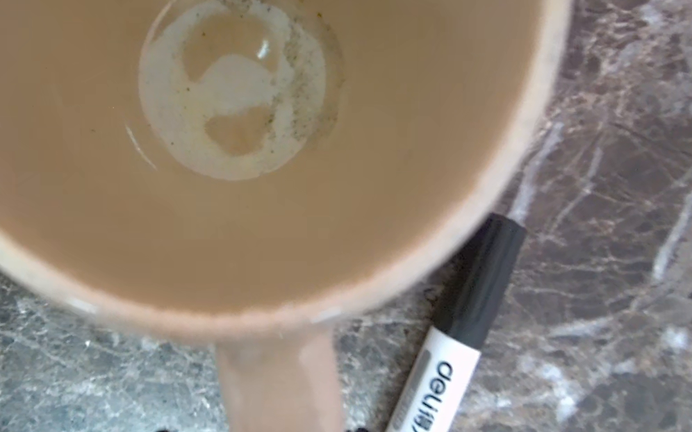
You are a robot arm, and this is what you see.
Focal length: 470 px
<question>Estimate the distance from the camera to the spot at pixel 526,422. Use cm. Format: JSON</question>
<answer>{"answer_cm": 17.5}</answer>
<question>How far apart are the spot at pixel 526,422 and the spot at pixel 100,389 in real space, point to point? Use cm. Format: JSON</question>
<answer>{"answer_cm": 14.2}</answer>
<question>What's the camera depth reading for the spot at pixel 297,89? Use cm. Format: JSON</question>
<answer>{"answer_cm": 13.1}</answer>
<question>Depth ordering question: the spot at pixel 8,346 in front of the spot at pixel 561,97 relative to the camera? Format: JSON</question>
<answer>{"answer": true}</answer>
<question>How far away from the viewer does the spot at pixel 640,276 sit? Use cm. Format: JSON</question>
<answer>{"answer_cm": 18.0}</answer>
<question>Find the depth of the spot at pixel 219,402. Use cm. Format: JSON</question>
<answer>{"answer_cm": 15.1}</answer>
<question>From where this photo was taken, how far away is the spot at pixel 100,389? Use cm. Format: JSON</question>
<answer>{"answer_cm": 14.2}</answer>
